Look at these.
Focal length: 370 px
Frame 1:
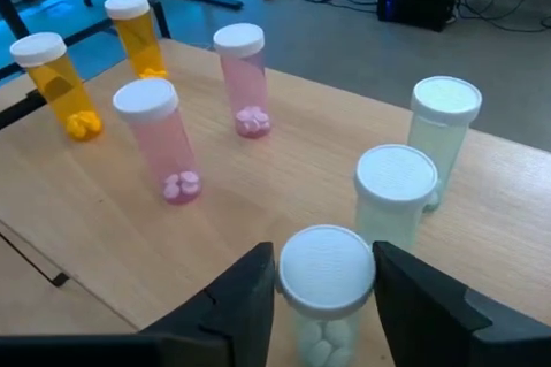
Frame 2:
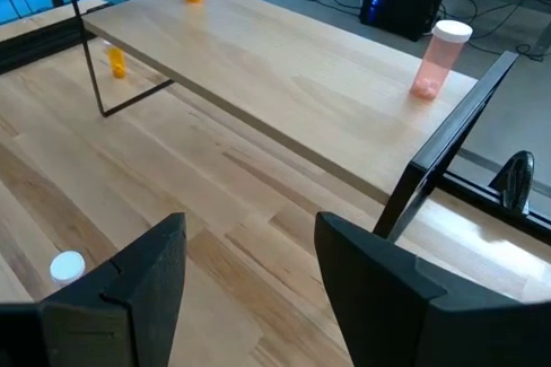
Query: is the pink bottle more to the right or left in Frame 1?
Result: left
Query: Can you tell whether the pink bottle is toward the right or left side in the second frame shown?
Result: right
